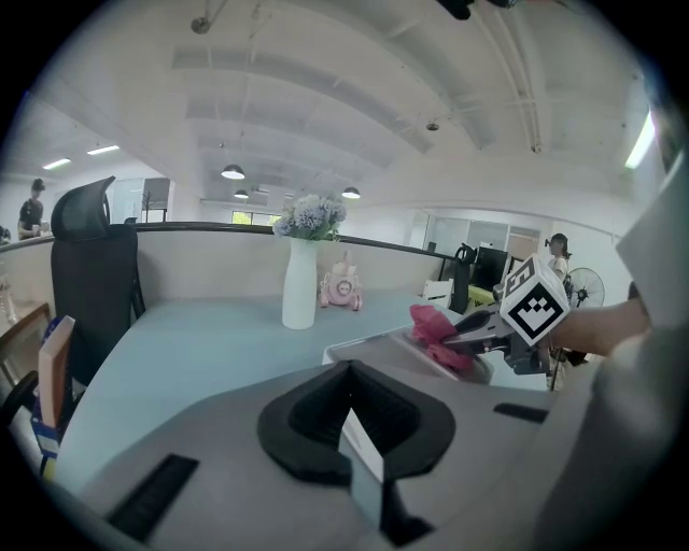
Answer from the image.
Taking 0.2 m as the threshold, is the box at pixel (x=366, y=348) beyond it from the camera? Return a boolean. True
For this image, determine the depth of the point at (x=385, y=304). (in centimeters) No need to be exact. 70 cm
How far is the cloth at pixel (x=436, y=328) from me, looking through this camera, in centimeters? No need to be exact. 24 cm
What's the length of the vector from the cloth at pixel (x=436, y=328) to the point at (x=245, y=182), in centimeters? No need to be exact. 649 cm
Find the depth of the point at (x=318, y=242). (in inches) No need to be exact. 15 in
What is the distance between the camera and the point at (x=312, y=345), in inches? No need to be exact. 14 in
